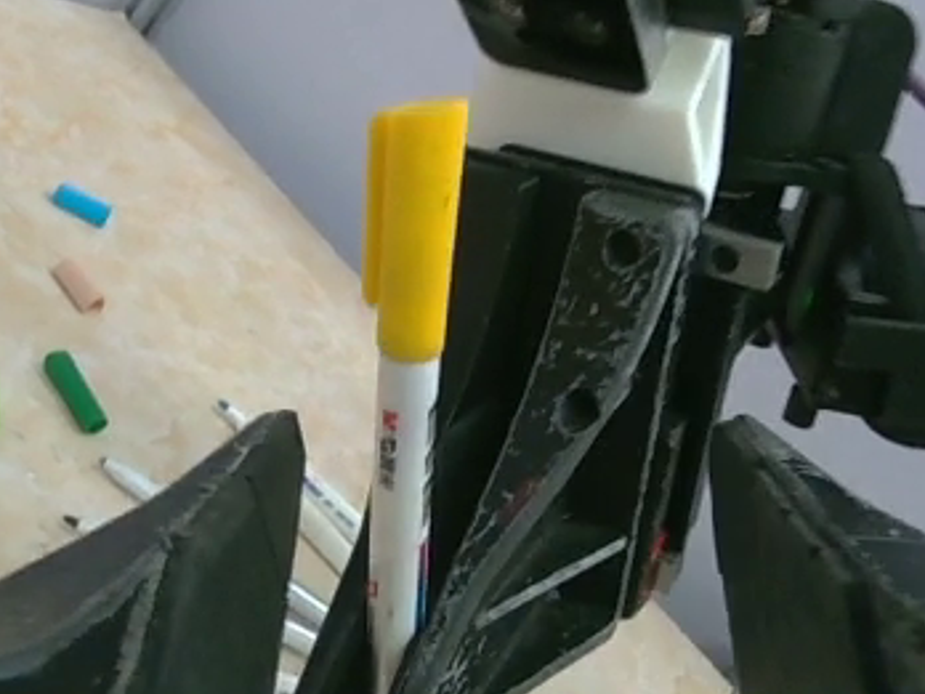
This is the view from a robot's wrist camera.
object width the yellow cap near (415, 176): 1.2 centimetres.
